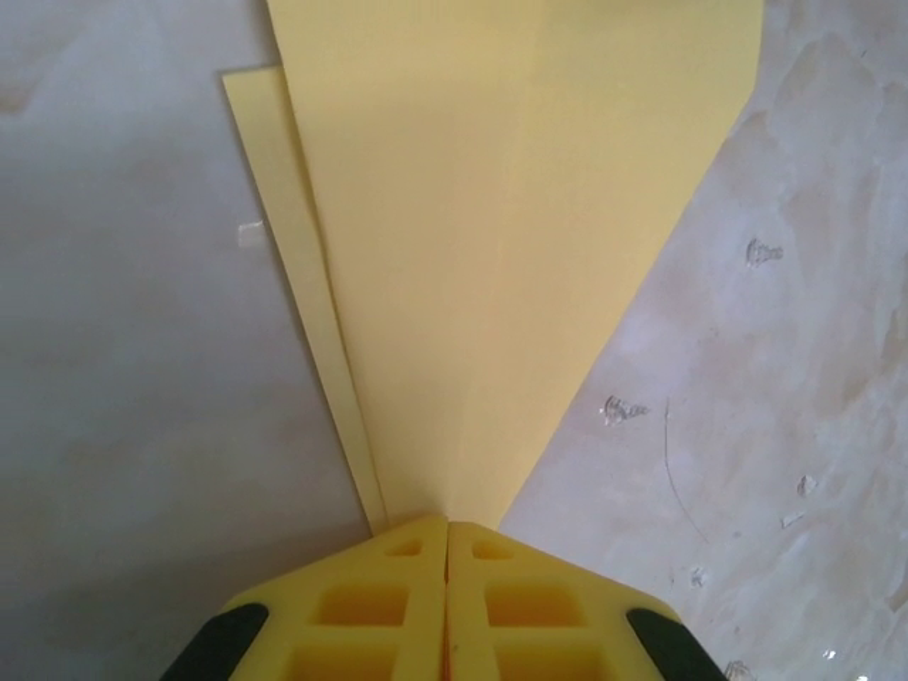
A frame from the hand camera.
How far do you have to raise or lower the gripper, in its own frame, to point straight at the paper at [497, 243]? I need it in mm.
46mm up.
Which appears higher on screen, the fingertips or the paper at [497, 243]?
The paper at [497, 243].
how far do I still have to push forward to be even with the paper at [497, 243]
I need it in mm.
21mm.
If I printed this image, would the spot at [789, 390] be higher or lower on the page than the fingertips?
Higher.
